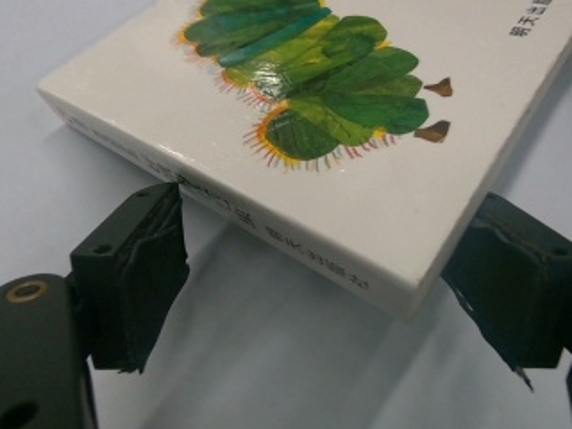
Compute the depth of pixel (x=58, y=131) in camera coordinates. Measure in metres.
0.134 m

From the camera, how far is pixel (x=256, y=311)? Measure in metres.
0.111 m

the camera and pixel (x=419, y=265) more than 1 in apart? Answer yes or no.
yes

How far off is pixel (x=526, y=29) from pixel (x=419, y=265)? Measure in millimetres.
78 mm

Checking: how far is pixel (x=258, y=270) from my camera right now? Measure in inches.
4.6 in

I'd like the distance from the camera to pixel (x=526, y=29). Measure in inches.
4.0 in

